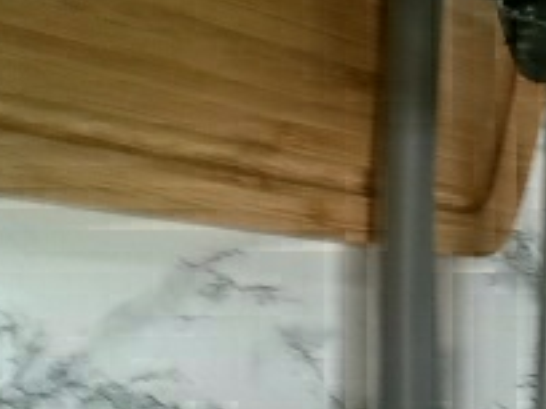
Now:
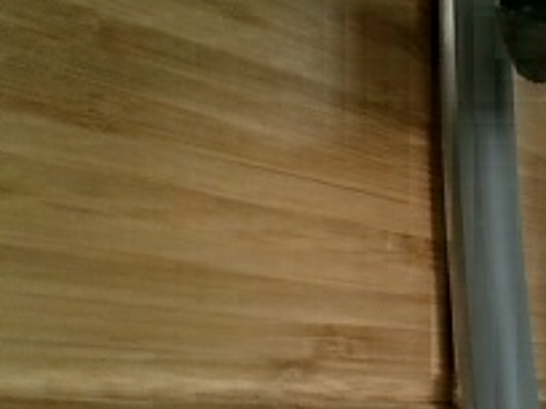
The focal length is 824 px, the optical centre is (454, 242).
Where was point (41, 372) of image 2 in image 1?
[94, 122]
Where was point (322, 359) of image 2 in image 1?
[282, 144]
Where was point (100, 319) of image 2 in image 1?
[131, 95]
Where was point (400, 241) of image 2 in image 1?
[348, 71]
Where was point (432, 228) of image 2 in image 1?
[375, 65]
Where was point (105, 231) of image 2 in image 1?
[137, 40]
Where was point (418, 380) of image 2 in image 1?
[354, 171]
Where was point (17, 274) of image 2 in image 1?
[81, 61]
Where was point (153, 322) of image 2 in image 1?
[165, 102]
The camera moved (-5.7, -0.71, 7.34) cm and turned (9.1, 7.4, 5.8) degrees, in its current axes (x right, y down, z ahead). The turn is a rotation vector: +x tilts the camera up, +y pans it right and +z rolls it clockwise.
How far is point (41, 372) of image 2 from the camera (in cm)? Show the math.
Same point in image 1: (94, 122)
Lens distortion: small
With the camera's turn undone = (94, 122) rotated by (-9.1, -7.4, -5.8) degrees = (-42, 295)
Disparity in x = -42 − 41 = -83 px
Pixels from centre = -42 − 454 = -496 px
Depth = (focal length × move right − pixels from centre × move ahead) ÷ disparity = (824 × (-5.7) − (-496) × 7.34) ÷ (-83) = (-4696.8 − (-3640.64)) ÷ (-83) = -1056.16 ÷ (-83) = 12.7 cm
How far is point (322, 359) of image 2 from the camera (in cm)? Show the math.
Same point in image 1: (282, 144)
Lens distortion: small
With the camera's turn undone = (282, 144) rotated by (-9.1, -7.4, -5.8) degrees = (166, 298)
Disparity in x = 166 − 322 = -156 px
Pixels from centre = 166 − 454 = -288 px
Depth = (focal length × move right − pixels from centre × move ahead) ÷ disparity = (824 × (-5.7) − (-288) × 7.34) ÷ (-156) = (-4696.8 − (-2113.92)) ÷ (-156) = -2582.88 ÷ (-156) = 16.6 cm
